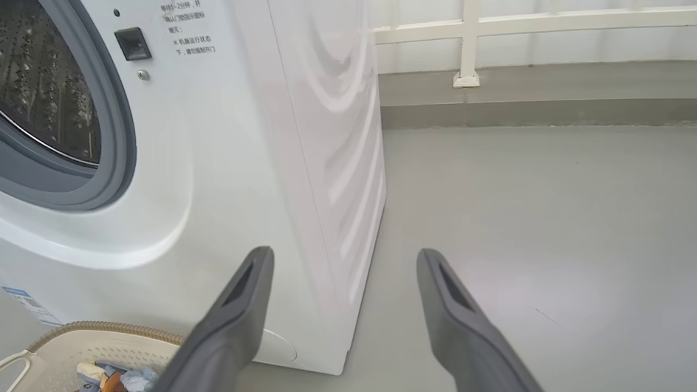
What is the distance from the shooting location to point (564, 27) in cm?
88.6

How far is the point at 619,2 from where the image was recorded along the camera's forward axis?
2.850ft

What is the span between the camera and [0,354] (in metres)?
0.62

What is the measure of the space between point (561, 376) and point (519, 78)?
2.679 feet

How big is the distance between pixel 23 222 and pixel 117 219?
0.17 m

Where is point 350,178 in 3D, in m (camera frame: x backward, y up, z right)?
(-0.484, 0.024, 0.003)

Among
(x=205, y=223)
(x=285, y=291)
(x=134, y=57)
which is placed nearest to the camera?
(x=134, y=57)

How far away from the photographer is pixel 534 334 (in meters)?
0.52

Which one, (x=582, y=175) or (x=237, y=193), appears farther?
(x=582, y=175)

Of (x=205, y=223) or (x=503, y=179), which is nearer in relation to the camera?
(x=205, y=223)

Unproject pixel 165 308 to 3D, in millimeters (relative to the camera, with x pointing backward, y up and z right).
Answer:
(-464, -150, -243)

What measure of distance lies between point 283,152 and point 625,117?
0.96 meters

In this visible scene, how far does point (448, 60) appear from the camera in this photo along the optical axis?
1.06 metres

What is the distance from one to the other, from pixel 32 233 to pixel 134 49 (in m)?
0.36

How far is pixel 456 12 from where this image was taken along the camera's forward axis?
0.92m

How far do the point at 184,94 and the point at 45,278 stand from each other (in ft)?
1.47

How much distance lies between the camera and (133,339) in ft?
1.49

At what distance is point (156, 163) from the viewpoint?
1.075 ft

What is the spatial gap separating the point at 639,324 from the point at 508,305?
172mm

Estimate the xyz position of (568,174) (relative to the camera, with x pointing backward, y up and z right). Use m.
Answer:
(-0.783, 0.046, 0.473)

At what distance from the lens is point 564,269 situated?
597 mm

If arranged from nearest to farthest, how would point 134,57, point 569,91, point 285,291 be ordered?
point 134,57, point 285,291, point 569,91

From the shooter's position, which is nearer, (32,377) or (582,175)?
(32,377)
